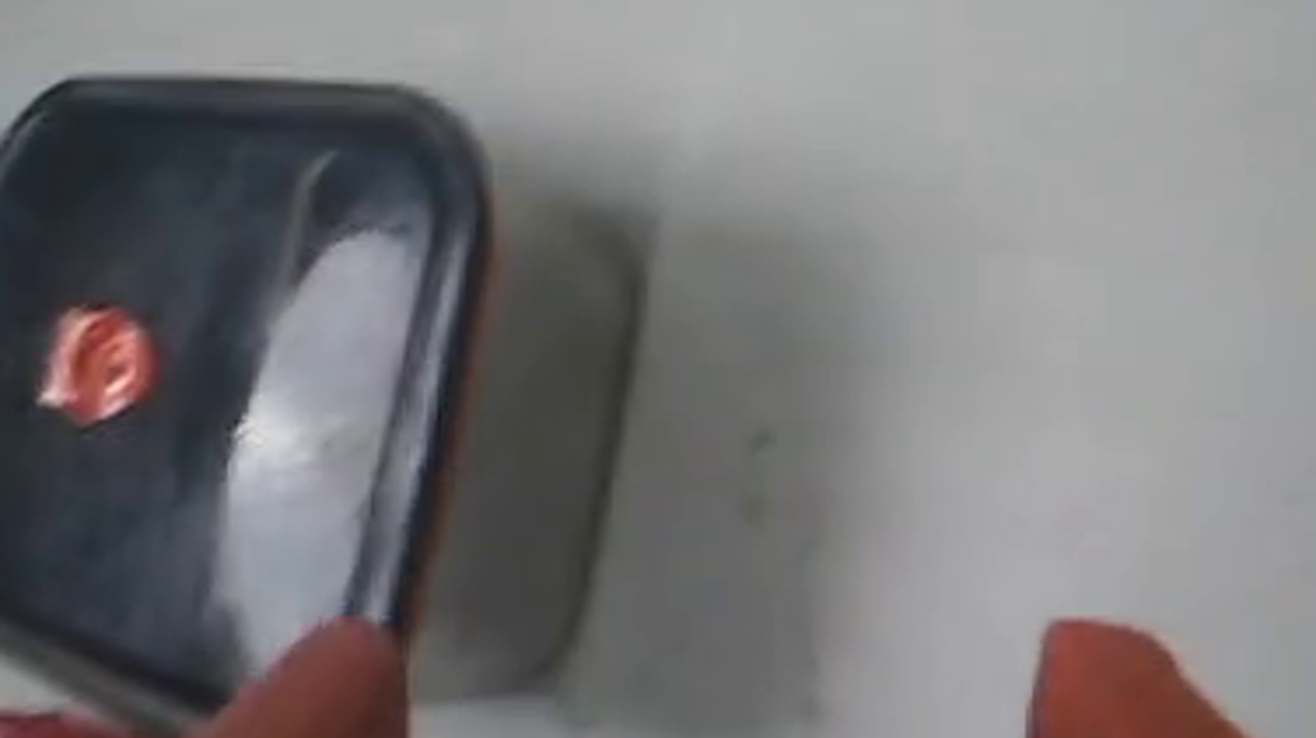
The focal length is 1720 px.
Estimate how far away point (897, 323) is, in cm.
37.8
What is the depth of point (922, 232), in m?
0.38
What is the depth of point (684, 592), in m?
0.40
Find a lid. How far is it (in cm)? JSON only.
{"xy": [187, 435], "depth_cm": 40.9}
